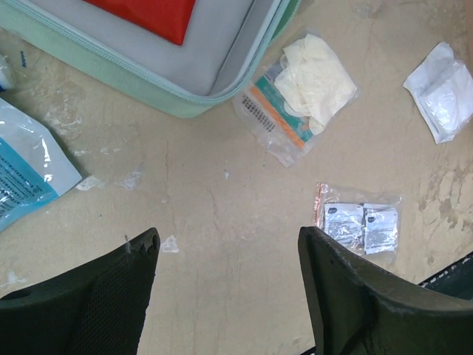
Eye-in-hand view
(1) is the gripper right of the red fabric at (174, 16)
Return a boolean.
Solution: True
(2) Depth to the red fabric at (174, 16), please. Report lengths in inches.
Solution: 10.1 inches
